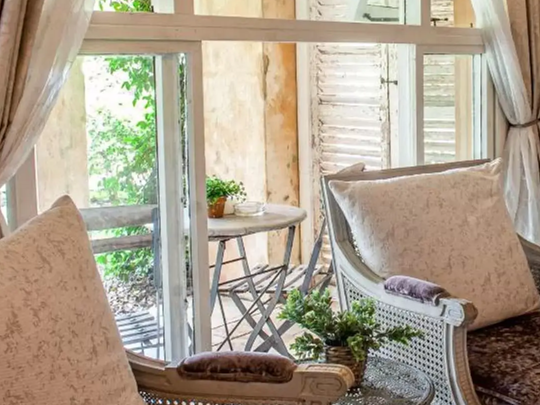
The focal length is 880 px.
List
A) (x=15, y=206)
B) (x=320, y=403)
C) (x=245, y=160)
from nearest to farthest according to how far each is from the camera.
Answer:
1. (x=320, y=403)
2. (x=15, y=206)
3. (x=245, y=160)

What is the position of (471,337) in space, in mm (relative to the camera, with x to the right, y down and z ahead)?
(544, 366, 2347)

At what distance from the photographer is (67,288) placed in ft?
5.16

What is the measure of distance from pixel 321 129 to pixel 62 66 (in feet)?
5.88

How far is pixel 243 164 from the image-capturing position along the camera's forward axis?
12.2ft

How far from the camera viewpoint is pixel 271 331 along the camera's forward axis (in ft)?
10.9

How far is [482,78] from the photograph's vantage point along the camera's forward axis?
352 centimetres

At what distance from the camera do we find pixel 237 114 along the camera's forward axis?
146 inches

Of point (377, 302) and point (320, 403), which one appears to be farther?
point (377, 302)

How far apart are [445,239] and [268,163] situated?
1.48m

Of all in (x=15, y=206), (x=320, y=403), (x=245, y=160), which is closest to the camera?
(x=320, y=403)

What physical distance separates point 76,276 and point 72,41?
69cm

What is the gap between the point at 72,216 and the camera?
5.60 feet

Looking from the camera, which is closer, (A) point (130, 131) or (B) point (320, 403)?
(B) point (320, 403)

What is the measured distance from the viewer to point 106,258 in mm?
2396

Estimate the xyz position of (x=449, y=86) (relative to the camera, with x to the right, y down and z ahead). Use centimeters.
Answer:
(73, -47, 348)

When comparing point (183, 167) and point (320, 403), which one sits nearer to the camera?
point (320, 403)

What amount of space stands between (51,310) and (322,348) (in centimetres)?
67

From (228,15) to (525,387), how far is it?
1388mm

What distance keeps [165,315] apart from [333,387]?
96cm

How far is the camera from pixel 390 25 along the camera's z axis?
310 cm

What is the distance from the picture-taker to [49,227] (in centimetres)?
165

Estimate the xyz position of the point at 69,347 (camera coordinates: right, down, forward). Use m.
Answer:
(-0.31, 0.23, 1.51)
